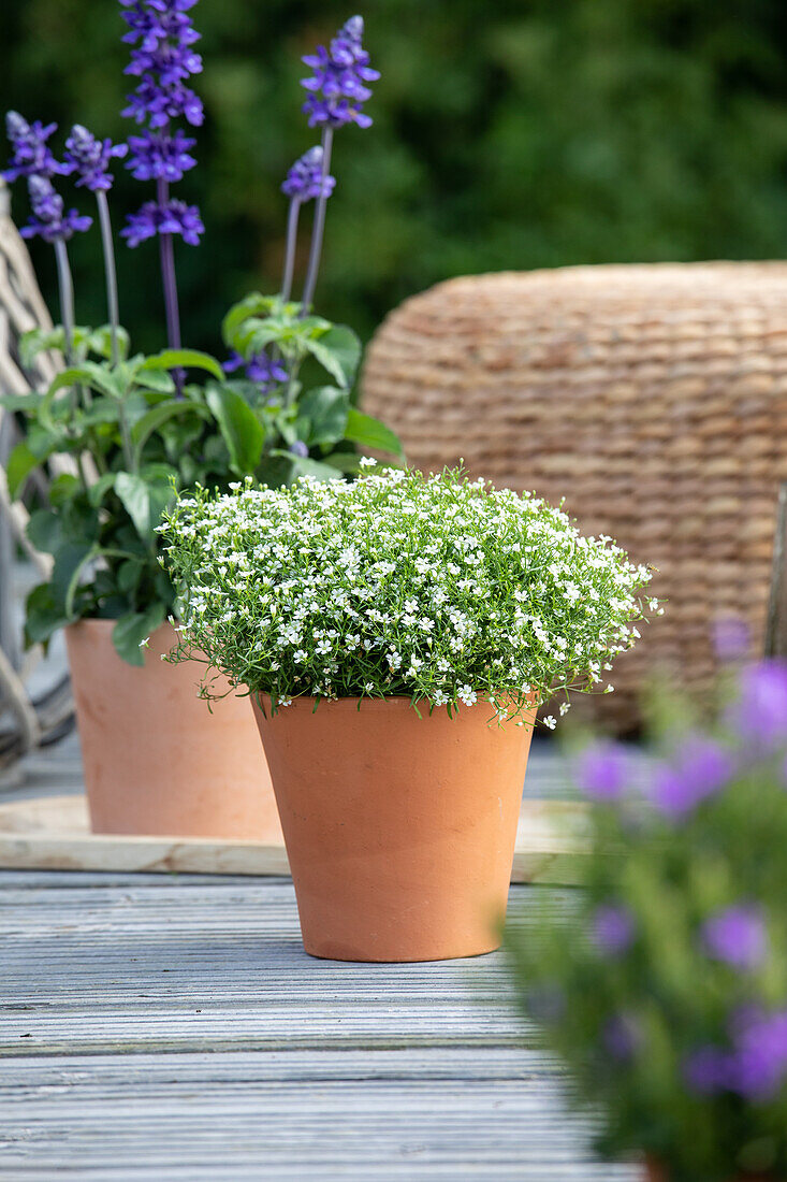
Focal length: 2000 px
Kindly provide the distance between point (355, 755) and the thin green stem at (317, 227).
16.0 in.

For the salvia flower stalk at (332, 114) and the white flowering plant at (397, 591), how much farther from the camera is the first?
9.5 in.

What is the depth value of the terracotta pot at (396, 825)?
38.1 in.

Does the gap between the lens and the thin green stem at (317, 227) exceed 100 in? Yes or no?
No.

